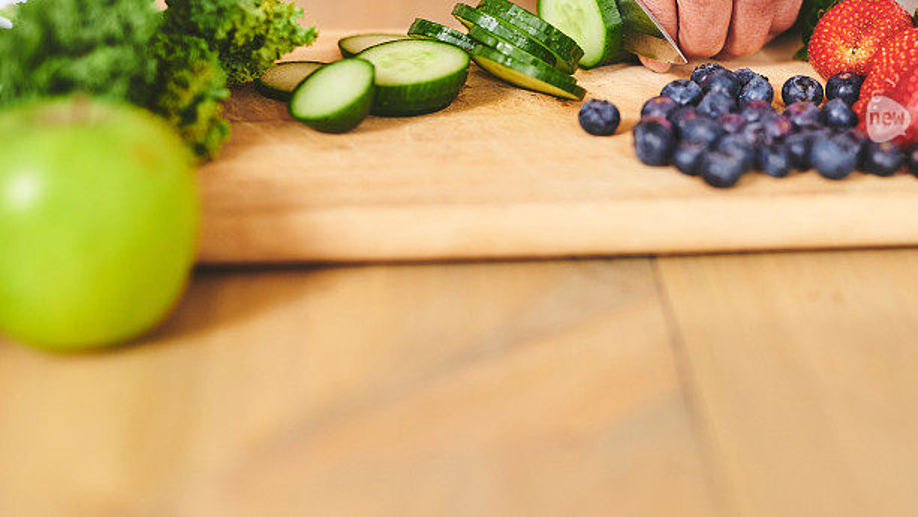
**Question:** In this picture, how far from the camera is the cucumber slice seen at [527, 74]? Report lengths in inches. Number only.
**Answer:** 21

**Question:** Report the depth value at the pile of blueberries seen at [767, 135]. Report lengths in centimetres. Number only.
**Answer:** 49

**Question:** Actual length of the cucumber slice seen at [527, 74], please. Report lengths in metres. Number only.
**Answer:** 0.05

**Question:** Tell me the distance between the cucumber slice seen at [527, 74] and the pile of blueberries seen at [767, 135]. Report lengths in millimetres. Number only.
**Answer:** 99

